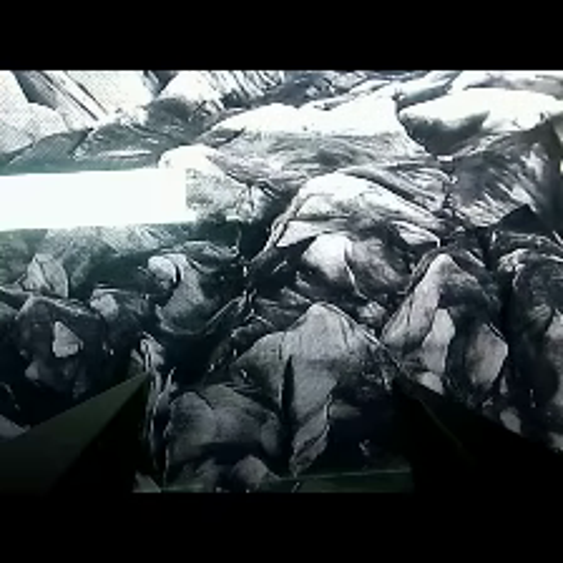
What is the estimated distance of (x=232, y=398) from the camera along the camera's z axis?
315mm

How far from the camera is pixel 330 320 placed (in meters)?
0.297

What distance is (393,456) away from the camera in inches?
12.80

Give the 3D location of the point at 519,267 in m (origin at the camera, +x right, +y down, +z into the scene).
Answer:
(0.120, -0.011, 0.284)

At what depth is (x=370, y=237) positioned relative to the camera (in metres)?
0.280

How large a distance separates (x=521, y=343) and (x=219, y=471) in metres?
0.172

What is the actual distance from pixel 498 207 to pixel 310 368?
0.388 feet

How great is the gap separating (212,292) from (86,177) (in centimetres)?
7.9

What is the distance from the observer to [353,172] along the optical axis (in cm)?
27.0

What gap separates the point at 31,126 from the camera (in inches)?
10.49

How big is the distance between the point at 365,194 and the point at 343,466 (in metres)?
0.150

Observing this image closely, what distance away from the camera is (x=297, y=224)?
280mm

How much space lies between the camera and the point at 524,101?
0.839 ft

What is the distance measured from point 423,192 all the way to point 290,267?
7.0cm

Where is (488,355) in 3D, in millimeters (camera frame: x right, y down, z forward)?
(112, 32, 301)

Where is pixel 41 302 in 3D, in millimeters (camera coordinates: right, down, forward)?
(-110, 5, 298)

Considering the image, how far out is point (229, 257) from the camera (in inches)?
11.27

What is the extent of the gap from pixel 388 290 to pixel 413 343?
0.032 metres
